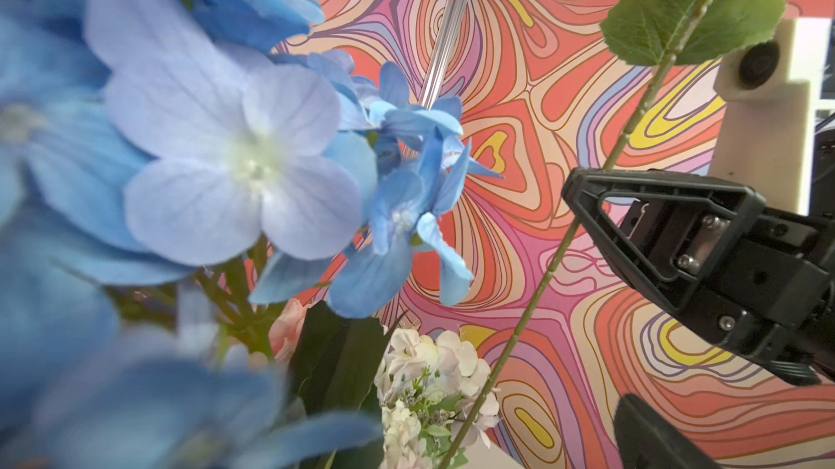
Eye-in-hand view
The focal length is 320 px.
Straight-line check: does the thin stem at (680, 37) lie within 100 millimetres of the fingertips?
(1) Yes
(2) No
2
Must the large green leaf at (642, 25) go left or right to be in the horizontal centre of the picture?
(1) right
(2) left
2
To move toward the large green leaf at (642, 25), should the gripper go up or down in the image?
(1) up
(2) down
1
